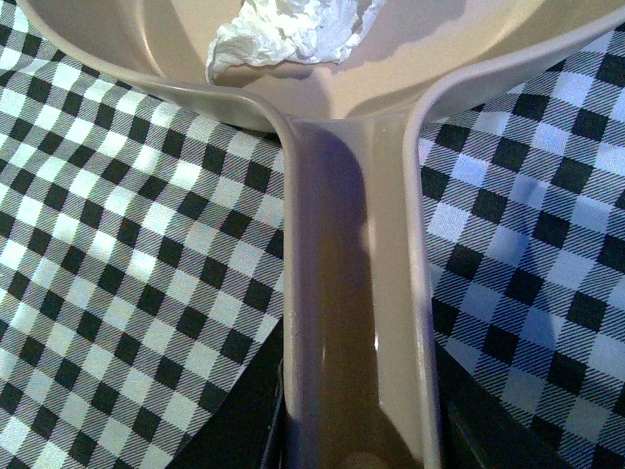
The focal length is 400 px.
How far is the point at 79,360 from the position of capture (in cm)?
15.9

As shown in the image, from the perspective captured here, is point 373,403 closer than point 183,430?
Yes

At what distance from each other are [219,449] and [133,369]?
0.11 m

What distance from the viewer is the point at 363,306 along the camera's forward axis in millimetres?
91

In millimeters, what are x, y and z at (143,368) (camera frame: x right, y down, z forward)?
(-66, 52, 153)

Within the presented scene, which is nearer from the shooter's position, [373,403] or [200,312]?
[373,403]

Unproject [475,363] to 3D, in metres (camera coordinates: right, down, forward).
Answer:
(0.053, 0.042, 0.129)

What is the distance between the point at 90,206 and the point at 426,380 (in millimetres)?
157

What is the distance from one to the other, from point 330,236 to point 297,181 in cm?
1.7

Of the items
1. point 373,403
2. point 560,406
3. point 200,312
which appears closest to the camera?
point 373,403

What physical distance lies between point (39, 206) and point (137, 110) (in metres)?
0.06

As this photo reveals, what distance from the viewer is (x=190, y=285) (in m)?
0.15

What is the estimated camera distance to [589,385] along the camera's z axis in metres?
0.12

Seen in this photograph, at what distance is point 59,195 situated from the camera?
0.17 meters

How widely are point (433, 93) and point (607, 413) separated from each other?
0.11 m

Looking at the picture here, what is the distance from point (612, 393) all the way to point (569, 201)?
0.06 m

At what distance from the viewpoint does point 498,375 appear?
0.13 m

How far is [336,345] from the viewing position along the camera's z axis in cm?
8.8

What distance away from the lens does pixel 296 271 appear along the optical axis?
81 millimetres

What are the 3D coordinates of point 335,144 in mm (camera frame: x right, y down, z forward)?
(6, -23, 104)

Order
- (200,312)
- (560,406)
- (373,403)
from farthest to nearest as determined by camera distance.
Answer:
(200,312), (560,406), (373,403)

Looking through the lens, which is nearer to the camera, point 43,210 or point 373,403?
point 373,403

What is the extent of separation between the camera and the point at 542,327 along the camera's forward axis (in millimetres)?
127
